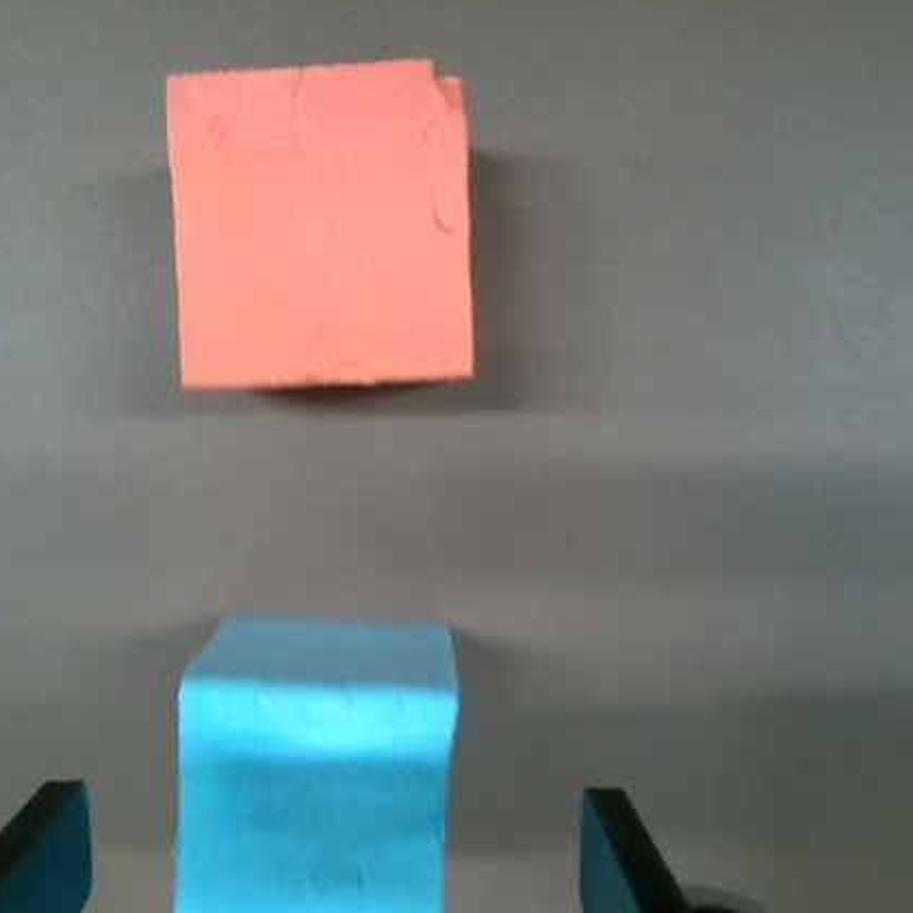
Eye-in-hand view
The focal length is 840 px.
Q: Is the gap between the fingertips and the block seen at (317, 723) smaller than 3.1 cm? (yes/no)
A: yes
